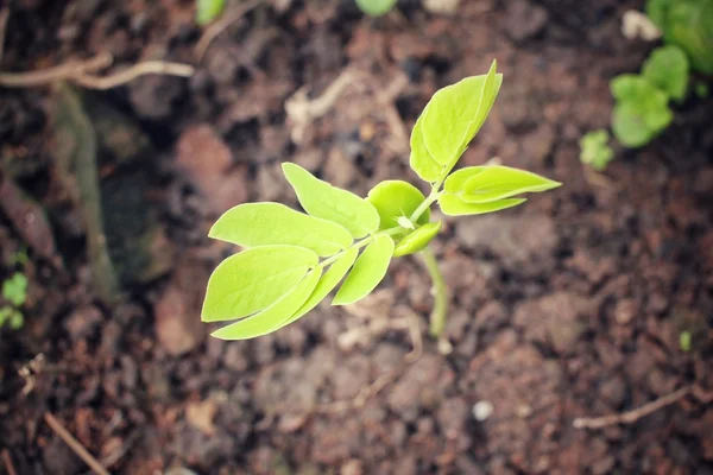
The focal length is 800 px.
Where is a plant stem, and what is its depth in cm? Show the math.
Location: (436, 293)
Endpoints: (429, 247), (440, 335)
Size in the image = √((440 − 429)² + (335 − 247)²) = 89 px
Real size ≈ 2.4 cm
Depth = focal length × real size ÷ size in the image = 800 × 2.4 ÷ 89 = 21.6 cm
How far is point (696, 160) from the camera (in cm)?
25.9
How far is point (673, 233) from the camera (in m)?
0.252
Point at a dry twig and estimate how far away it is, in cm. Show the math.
Location: (631, 413)
Endpoints: (576, 428), (689, 392)
Size in the image = √((689 − 576)² + (428 − 392)²) = 119 px
Real size ≈ 3.5 cm
Depth = focal length × real size ÷ size in the image = 800 × 3.5 ÷ 119 = 23.5 cm
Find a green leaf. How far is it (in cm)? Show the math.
Location: (279, 228)
Endpoints: (216, 221), (351, 238)
Size in the image = √((351 − 216)² + (238 − 221)²) = 136 px
Real size ≈ 2.8 cm
Depth = focal length × real size ÷ size in the image = 800 × 2.8 ÷ 136 = 16.5 cm
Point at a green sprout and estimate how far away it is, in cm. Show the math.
Location: (358, 222)
Endpoints: (201, 315), (500, 83)
Size in the image = √((500 − 201)² + (315 − 83)²) = 378 px
Real size ≈ 7.7 cm
Depth = focal length × real size ÷ size in the image = 800 × 7.7 ÷ 378 = 16.3 cm
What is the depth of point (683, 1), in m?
0.248
